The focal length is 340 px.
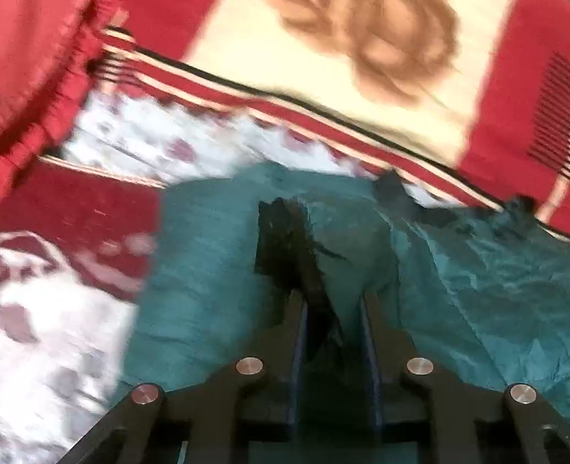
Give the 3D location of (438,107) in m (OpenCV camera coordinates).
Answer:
(0.140, -0.116, 0.279)

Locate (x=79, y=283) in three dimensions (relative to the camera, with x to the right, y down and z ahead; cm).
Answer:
(-17.4, 4.3, 24.7)

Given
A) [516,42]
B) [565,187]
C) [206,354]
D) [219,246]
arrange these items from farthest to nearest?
[565,187], [516,42], [219,246], [206,354]

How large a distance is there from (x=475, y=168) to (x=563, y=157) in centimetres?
12.0

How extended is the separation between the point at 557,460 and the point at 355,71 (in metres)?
0.31

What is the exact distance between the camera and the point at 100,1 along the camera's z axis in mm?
286

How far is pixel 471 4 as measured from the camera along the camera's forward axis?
243 millimetres

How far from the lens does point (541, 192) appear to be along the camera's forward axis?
0.29 metres

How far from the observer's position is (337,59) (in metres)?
0.28

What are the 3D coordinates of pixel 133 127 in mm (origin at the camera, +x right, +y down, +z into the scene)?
(-159, -105, 319)

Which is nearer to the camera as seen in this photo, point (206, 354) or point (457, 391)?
point (457, 391)

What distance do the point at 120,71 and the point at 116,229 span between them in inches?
6.40

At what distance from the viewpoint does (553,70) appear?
254 mm

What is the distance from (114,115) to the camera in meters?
0.32

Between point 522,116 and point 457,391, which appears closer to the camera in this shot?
point 457,391

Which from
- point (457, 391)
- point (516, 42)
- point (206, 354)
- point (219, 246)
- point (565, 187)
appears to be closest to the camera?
point (457, 391)

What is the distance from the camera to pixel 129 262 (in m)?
0.27

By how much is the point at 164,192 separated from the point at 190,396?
0.724ft

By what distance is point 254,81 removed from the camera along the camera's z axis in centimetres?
28.3

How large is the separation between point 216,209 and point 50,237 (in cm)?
19.3

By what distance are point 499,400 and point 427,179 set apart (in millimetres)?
275

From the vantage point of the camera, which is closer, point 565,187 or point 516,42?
point 516,42

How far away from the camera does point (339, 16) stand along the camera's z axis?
269 mm
